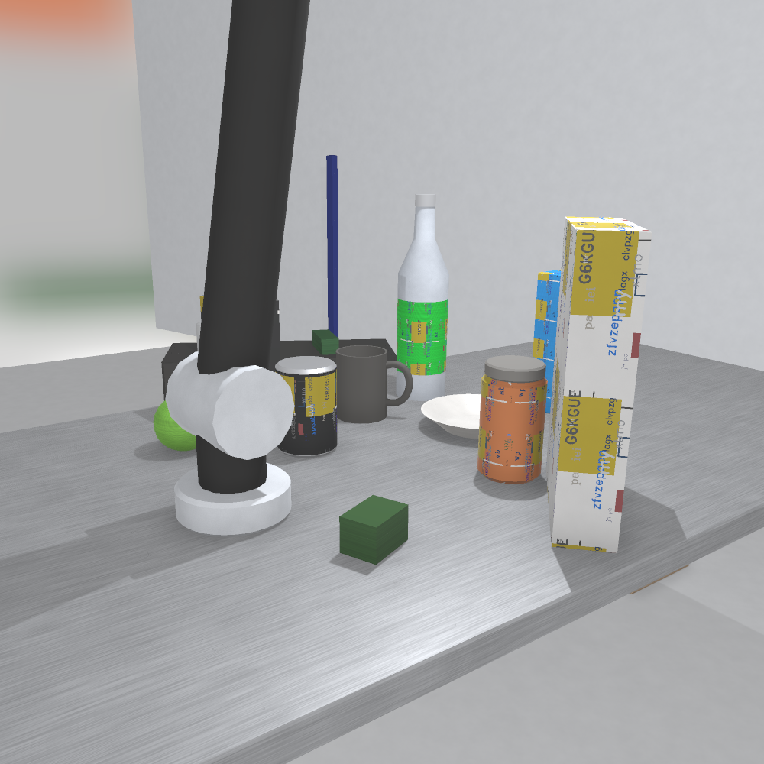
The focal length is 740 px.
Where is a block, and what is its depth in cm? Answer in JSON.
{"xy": [373, 529], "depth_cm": 64.4}
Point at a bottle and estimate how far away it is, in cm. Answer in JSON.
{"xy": [422, 309], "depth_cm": 108.0}
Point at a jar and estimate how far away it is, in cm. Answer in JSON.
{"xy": [512, 419], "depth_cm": 79.7}
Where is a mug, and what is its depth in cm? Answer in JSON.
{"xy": [366, 383], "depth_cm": 100.1}
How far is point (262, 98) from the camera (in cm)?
64.1
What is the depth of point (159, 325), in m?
6.147
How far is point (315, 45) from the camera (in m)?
4.576
